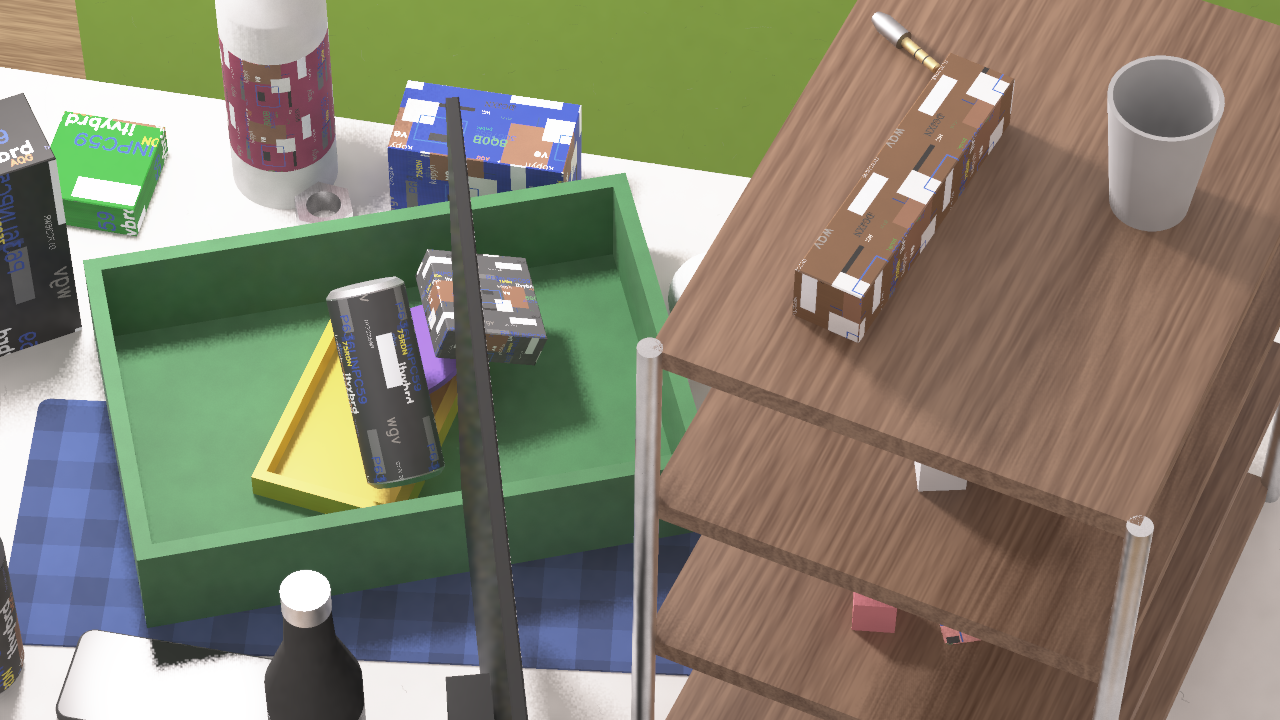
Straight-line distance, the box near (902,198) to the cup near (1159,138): 0.15m.
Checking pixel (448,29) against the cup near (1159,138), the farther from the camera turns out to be pixel (448,29).
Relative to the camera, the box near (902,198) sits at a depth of 2.22m.
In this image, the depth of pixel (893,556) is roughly 2.29m.
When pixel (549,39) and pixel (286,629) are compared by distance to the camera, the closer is pixel (286,629).
